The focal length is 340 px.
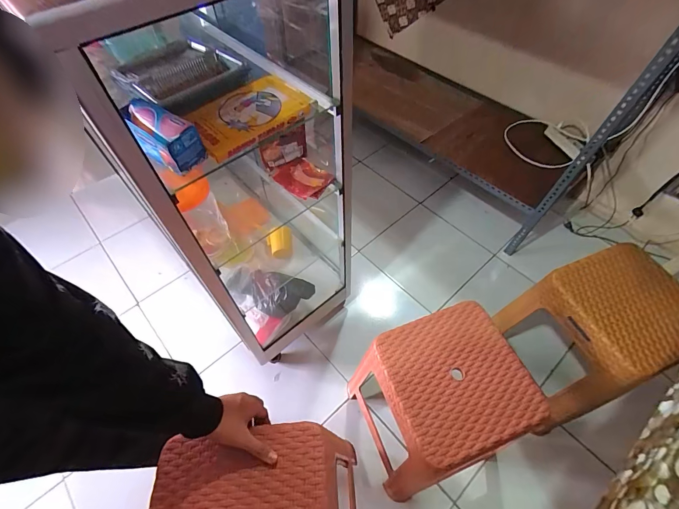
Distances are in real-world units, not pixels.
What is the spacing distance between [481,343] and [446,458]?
24.4 centimetres

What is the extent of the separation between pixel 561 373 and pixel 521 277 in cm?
39.6

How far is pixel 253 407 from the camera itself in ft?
1.935

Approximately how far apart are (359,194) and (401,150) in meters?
0.310

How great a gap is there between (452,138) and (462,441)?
4.352 ft

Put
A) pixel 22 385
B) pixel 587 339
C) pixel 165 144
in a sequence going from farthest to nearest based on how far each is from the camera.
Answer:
pixel 587 339, pixel 165 144, pixel 22 385

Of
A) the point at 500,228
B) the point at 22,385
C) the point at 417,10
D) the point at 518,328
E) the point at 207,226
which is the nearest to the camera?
the point at 22,385

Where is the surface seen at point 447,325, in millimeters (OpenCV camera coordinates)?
(243, 160, 771)

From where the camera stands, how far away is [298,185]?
78.8 cm

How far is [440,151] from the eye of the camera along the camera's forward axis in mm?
1616

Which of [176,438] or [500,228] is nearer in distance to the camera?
[176,438]

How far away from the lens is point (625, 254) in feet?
2.824

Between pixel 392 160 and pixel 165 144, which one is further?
pixel 392 160

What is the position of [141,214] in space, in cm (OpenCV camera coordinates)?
(-90.8, -18.6, 157.3)

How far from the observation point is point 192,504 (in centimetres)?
52.5

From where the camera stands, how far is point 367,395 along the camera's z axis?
1130 mm

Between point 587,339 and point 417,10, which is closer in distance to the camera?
point 587,339

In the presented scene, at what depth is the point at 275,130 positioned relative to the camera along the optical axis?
1.898ft

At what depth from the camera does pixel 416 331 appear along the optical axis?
0.762m

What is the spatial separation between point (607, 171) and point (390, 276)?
3.352 ft

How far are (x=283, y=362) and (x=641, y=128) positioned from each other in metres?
1.578

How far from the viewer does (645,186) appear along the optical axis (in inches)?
54.52

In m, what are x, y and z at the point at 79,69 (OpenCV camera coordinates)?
(-0.266, -0.189, 0.350)
